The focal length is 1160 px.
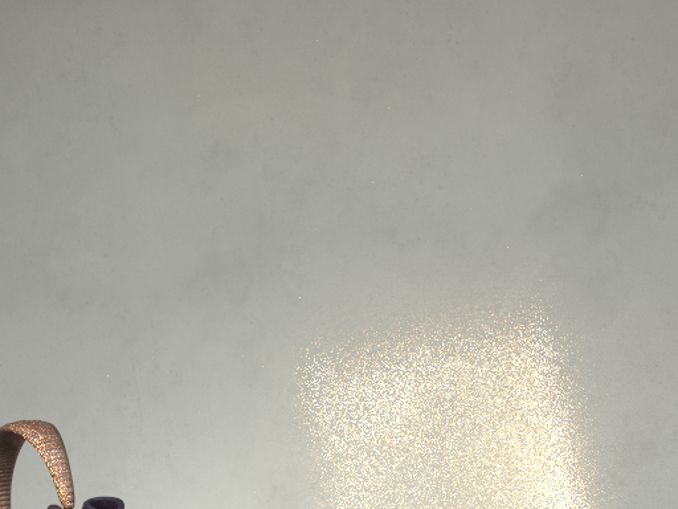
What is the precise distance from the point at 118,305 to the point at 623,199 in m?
1.89

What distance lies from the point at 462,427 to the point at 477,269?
1.85 ft

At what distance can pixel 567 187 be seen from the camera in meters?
4.15

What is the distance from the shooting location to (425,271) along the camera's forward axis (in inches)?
166

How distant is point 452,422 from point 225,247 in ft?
3.48

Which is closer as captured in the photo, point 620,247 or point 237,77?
point 620,247

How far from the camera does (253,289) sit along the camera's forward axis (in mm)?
4330

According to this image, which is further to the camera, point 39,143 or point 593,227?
point 39,143

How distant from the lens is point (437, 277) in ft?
13.8

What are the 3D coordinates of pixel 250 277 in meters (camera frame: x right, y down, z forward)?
(-0.33, 0.09, 4.34)

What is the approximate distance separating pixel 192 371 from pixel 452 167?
1.22 m

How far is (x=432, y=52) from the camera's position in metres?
4.30

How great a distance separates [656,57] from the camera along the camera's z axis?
13.6 feet

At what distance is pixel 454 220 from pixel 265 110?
0.81 meters

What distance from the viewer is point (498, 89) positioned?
13.9 ft

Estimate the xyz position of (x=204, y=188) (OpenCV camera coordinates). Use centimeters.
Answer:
(-50, -24, 441)

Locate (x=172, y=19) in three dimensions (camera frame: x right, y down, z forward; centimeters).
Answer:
(-61, -87, 451)

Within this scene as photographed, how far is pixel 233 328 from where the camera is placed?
4328mm

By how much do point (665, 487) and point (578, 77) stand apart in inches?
57.0

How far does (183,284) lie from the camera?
439 centimetres
